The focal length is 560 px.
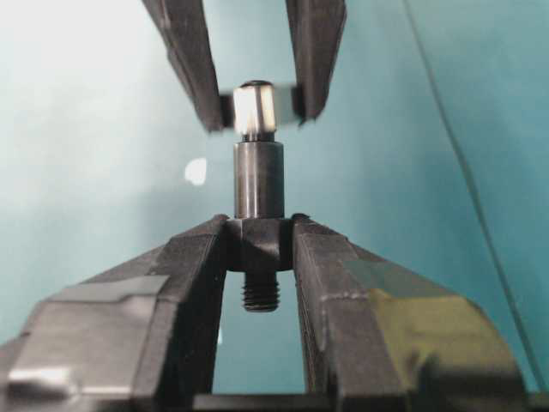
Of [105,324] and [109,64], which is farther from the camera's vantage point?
[109,64]

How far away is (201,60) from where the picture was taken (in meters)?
0.138

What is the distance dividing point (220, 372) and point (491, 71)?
0.827ft

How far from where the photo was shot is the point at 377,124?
1.104 ft

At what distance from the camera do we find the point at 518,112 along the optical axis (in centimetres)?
33.9

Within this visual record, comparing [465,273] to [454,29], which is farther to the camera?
[454,29]

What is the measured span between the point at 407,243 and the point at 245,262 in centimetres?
16.2

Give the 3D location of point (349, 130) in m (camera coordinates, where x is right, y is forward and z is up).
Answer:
(0.047, 0.334, 0.050)

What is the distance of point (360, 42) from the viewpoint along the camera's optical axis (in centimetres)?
37.1

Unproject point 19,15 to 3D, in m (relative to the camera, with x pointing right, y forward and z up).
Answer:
(-0.176, 0.390, 0.139)

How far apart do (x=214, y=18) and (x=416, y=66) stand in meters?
0.141

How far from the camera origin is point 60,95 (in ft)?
1.152

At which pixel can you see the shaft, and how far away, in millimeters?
[258, 180], 157 millimeters

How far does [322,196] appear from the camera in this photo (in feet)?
1.019

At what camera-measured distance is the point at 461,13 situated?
0.384 m

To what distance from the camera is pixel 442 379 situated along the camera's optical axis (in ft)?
0.217

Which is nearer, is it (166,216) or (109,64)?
(166,216)

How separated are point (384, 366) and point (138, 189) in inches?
10.38
